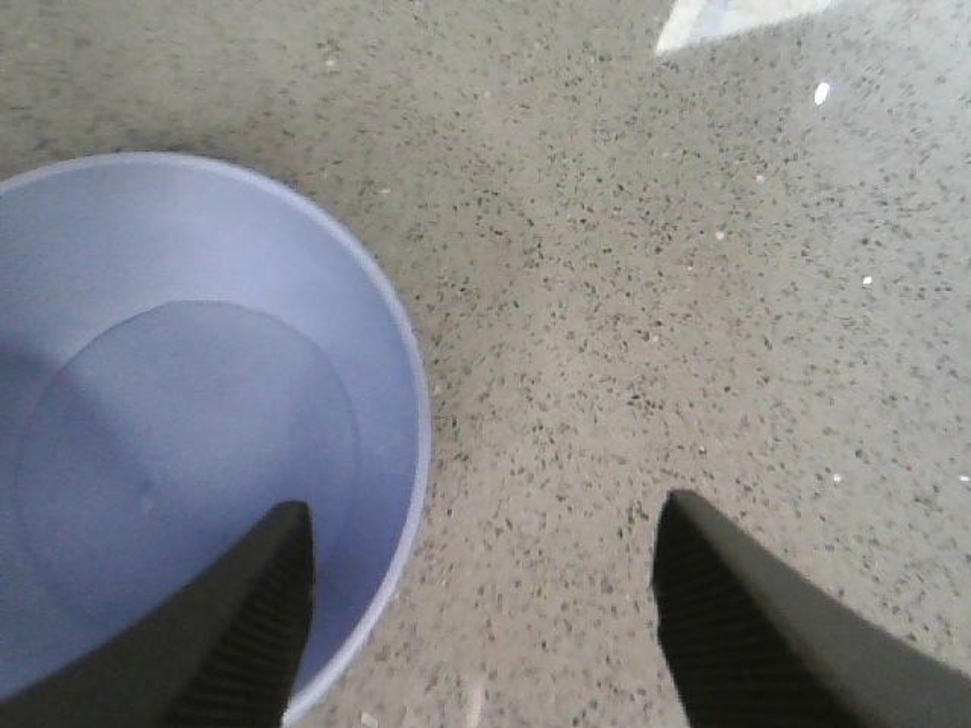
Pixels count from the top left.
The side offset from the fingertips to the light blue bowl at (210, 360) works out to 92 mm left.
In this image, the depth of the light blue bowl at (210, 360) is roughly 246 mm.
